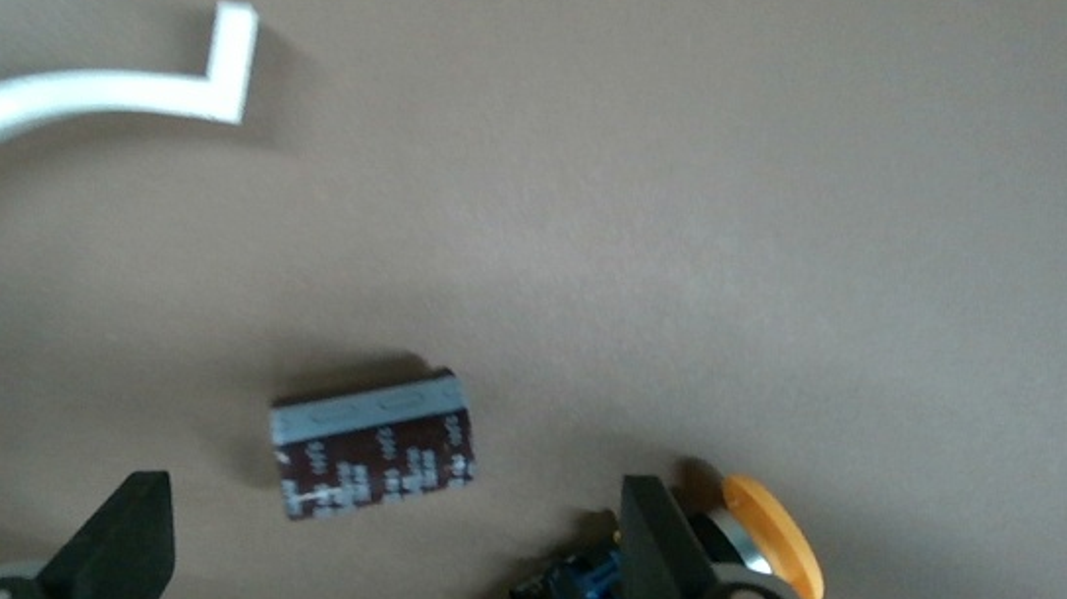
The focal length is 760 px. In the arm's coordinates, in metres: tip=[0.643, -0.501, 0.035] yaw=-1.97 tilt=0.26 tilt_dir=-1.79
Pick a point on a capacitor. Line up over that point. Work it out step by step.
Capacitor: at (374, 444)
Going straight down, the gripper lands at: (383, 490)
Error right in the image ≈ -0.002 m
Error up in the image ≈ 0.011 m
Image right, in the arm's axes = (cos(yaw), sin(yaw)) = (cos(-1.97), sin(-1.97)) = (-0.389, -0.921)
Image up, in the arm's axes = (-sin(yaw), cos(yaw)) = (0.921, -0.389)
Move = error right * image right + error up * image up = -0.002 * (-0.389, -0.921) + 0.011 * (0.921, -0.389) = (0.011, -0.002) m
New position = tip + move = (0.643, -0.501) + (0.011, -0.002) = (0.654, -0.503) m
Length of the move = sqrt(0.011^2 + (-0.002)^2) = 0.011 m
Already lined up (within 0.02 m)? 0.011 < 0.02, so yes
